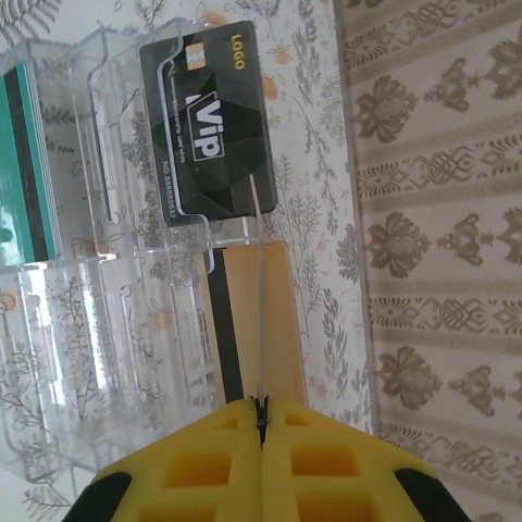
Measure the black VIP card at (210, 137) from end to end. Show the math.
Real size ≈ 8.6 cm
Edge pixels: (196, 32), (222, 219)
Size in the image = sqrt((222 - 196)^2 + (219 - 32)^2) = 189 px
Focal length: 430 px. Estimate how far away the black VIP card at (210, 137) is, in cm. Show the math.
Depth = focal length * real size / size in the image = 430 * 8.6 / 189 = 19.6 cm
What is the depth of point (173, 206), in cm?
20.5
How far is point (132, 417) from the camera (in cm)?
26.3
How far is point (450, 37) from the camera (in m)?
0.386
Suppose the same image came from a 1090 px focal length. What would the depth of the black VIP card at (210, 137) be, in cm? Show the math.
Depth = focal length * real size / size in the image = 1090 * 8.6 / 189 = 49.6 cm
